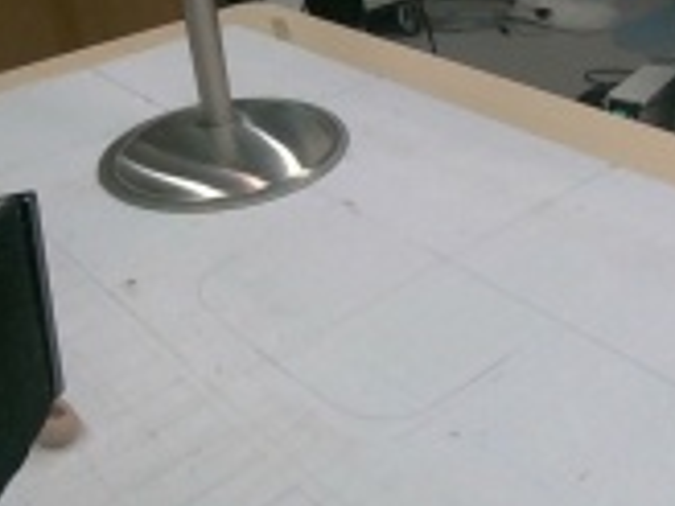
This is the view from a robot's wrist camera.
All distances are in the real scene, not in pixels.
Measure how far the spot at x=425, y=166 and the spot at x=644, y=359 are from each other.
0.192 m
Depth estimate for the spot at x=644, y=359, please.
0.344 m
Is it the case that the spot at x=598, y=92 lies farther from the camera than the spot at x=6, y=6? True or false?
true
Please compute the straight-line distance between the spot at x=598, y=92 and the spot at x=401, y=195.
1.908 m
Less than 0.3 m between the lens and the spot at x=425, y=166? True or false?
false
